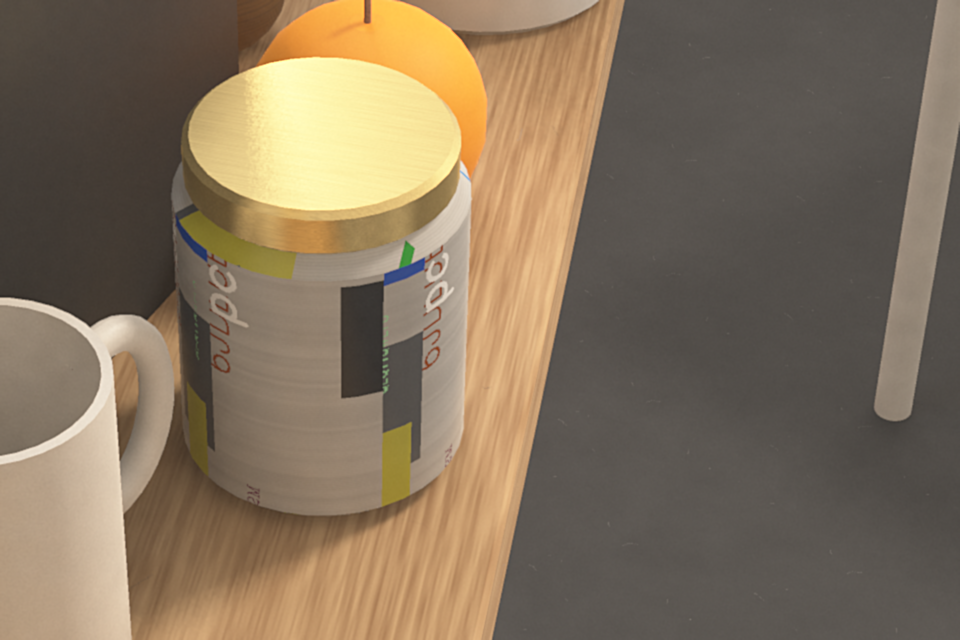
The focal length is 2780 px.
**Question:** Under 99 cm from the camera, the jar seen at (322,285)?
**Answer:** Yes

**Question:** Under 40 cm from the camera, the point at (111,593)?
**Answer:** No

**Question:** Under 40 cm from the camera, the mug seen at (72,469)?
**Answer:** No

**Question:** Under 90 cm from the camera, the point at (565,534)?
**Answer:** No

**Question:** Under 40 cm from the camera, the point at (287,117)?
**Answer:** No

